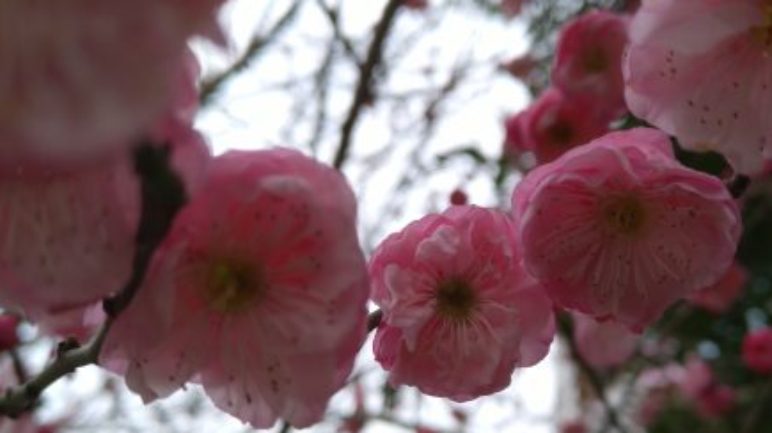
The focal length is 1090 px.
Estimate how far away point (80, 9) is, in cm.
7.3
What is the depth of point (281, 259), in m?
0.11
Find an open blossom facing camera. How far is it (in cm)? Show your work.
Location: (252, 291)
Opposite edges: (167, 394), (320, 164)
Span in pixels = √((320 − 167)² + (394 − 164)²) = 276 px
Real span ≈ 2.6 cm
Distance from the camera = focal length × real span ÷ span in pixels = 1090 × 2.6 ÷ 276 = 10.3 cm
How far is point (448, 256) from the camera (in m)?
0.12
